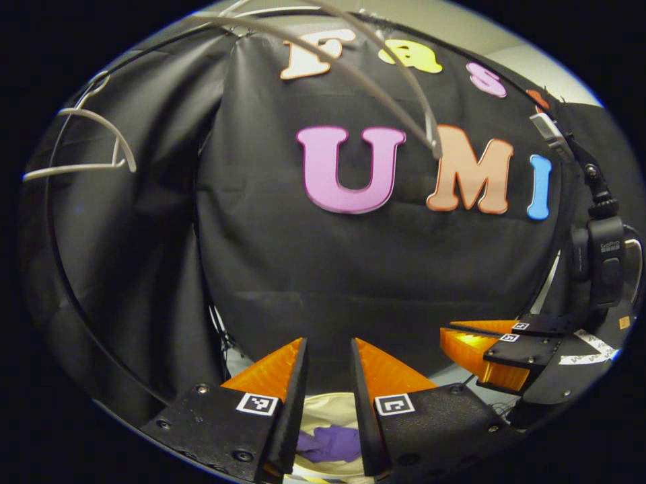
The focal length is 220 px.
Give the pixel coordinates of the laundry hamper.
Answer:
[332, 410]

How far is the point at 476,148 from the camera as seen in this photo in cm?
44.7

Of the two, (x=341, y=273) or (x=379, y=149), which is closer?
(x=379, y=149)

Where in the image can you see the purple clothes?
(328,442)

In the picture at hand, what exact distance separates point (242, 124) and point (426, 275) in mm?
750

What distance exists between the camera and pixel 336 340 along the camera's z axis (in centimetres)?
66.0

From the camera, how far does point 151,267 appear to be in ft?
1.313

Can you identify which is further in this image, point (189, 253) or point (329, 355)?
point (329, 355)

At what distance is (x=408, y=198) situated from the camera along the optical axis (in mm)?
519

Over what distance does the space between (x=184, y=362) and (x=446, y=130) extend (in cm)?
107.3

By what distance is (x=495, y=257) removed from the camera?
53.7cm

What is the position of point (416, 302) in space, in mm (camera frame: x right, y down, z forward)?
(287, 214, 597)

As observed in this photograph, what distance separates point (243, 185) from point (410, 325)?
716 mm

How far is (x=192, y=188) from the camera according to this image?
0.528 m

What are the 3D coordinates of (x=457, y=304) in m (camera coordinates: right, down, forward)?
(0.453, 0.237, 0.594)

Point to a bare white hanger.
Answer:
(86,144)

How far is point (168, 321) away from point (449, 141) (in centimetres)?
94.9

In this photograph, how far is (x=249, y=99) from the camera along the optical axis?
52.6 cm

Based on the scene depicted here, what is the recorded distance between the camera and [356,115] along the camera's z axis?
49.2 cm
